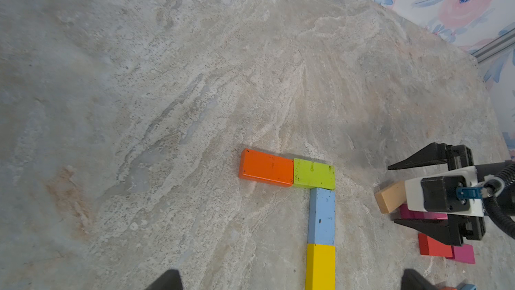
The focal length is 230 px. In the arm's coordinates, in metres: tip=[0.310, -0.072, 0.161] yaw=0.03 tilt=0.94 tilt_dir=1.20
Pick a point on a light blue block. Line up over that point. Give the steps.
Light blue block: at (323, 197)
Spot straight below the gripper: (217, 259)
Gap right in the image ≈ 0.116 m
Gap up in the image ≈ 0.062 m
Image right, in the arm's axes = (cos(yaw), sin(yaw)) = (cos(0.03), sin(0.03)) = (1.000, 0.030)
Image up, in the arm's axes = (-sin(yaw), cos(yaw)) = (-0.030, 1.000)
Move = gap right * image right + gap up * image up = 0.116 * (1.000, 0.030) + 0.062 * (-0.030, 1.000) = (0.114, 0.065) m
New position = tip + move = (0.310, -0.072) + (0.114, 0.065) = (0.424, -0.007) m
Distance to move = sqrt(0.114^2 + 0.065^2) = 0.131 m
Lined up before moving (within 0.02 m)? 0.131 >= 0.02, so no
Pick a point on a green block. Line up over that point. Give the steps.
Green block: at (313, 174)
Spot straight below the gripper: (217, 259)
Gap right in the image ≈ 0.104 m
Gap up in the image ≈ 0.087 m
Image right, in the arm's axes = (cos(yaw), sin(yaw)) = (cos(0.03), sin(0.03)) = (1.000, 0.030)
Image up, in the arm's axes = (-sin(yaw), cos(yaw)) = (-0.030, 1.000)
Move = gap right * image right + gap up * image up = 0.104 * (1.000, 0.030) + 0.087 * (-0.030, 1.000) = (0.101, 0.090) m
New position = tip + move = (0.310, -0.072) + (0.101, 0.090) = (0.411, 0.018) m
Distance to move = sqrt(0.101^2 + 0.090^2) = 0.135 m
Lined up before moving (within 0.02 m)? 0.135 >= 0.02, so no
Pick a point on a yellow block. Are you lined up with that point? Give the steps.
Yellow block: at (321, 254)
Spot straight below the gripper: (217, 259)
Gap right in the image ≈ 0.110 m
Gap up in the image ≈ 0.003 m
Image right, in the arm's axes = (cos(yaw), sin(yaw)) = (cos(0.03), sin(0.03)) = (1.000, 0.030)
Image up, in the arm's axes = (-sin(yaw), cos(yaw)) = (-0.030, 1.000)
Move = gap right * image right + gap up * image up = 0.110 * (1.000, 0.030) + 0.003 * (-0.030, 1.000) = (0.110, 0.006) m
New position = tip + move = (0.310, -0.072) + (0.110, 0.006) = (0.420, -0.066) m
Distance to move = sqrt(0.110^2 + 0.006^2) = 0.110 m
Lined up (within 0.02 m)? 0.110 >= 0.02, so no
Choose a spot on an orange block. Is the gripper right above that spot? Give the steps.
Orange block: at (266, 168)
Spot straight below the gripper: (217, 259)
Gap right in the image ≈ 0.041 m
Gap up in the image ≈ 0.086 m
Image right, in the arm's axes = (cos(yaw), sin(yaw)) = (cos(0.03), sin(0.03)) = (1.000, 0.030)
Image up, in the arm's axes = (-sin(yaw), cos(yaw)) = (-0.030, 1.000)
Move = gap right * image right + gap up * image up = 0.041 * (1.000, 0.030) + 0.086 * (-0.030, 1.000) = (0.038, 0.087) m
New position = tip + move = (0.310, -0.072) + (0.038, 0.087) = (0.348, 0.015) m
Distance to move = sqrt(0.038^2 + 0.087^2) = 0.095 m
Lined up (within 0.02 m)? 0.095 >= 0.02, so no
